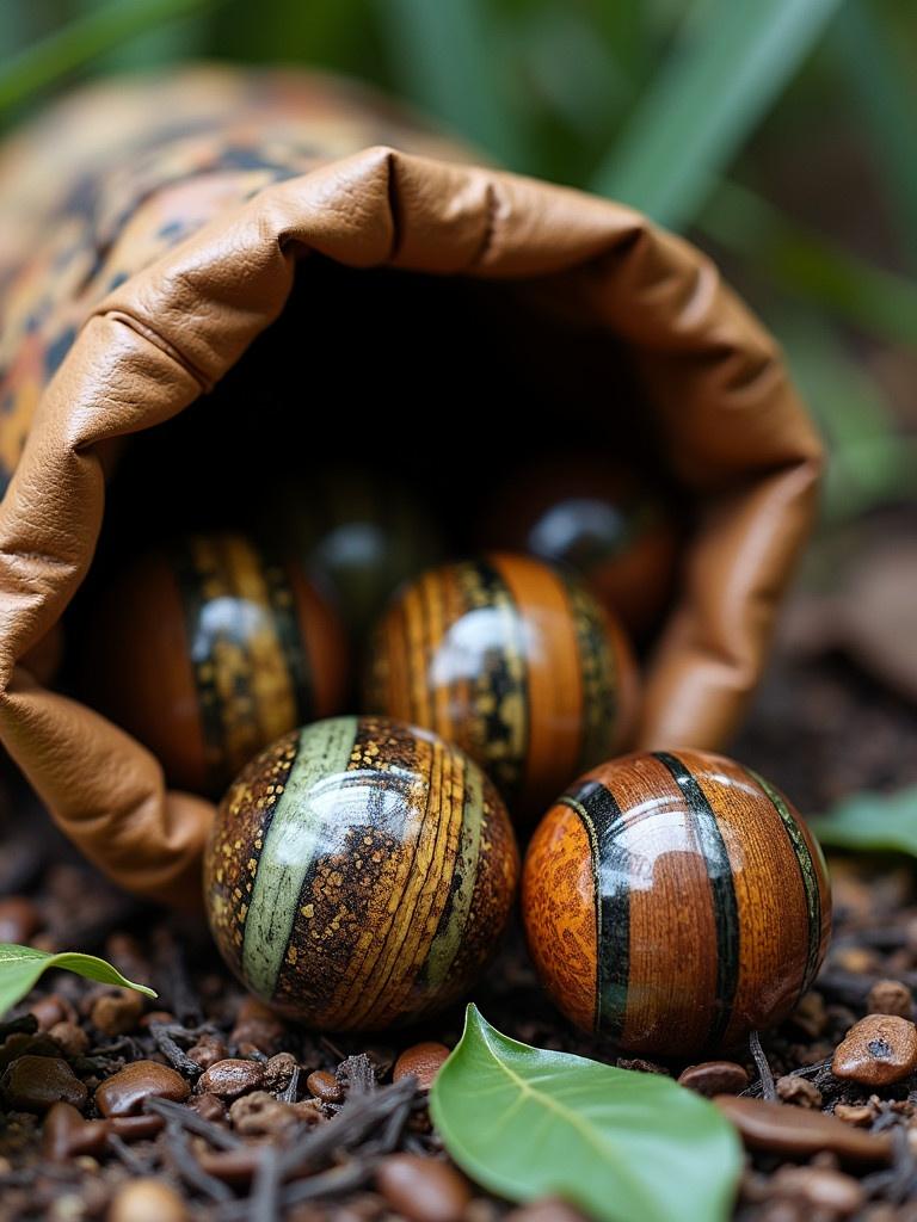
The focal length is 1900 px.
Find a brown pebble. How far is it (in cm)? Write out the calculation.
Position in the image: (800, 1130)
Edges: (714, 1103), (890, 1153)
Apparent size = √((890 − 714)² + (1153 − 1103)²) = 183 px
Real size ≈ 1.4 cm
Depth = focal length × real size ÷ apparent size = 1900 × 1.4 ÷ 183 = 14.5 cm
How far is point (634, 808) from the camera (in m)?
0.157
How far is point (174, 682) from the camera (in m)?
0.179
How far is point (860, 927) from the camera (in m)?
0.185
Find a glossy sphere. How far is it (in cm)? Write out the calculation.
Position in the image: (358, 874)
Edges: (251, 988), (468, 759)
Apparent size = √((468 − 251)² + (988 − 759)²) = 315 px
Real size ≈ 2.6 cm
Depth = focal length × real size ÷ apparent size = 1900 × 2.6 ÷ 315 = 15.7 cm
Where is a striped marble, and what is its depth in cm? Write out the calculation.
Position in the image: (674, 902)
Edges: (542, 821), (808, 985)
Apparent size = √((808 − 542)² + (985 − 821)²) = 312 px
Real size ≈ 2.6 cm
Depth = focal length × real size ÷ apparent size = 1900 × 2.6 ÷ 312 = 15.8 cm
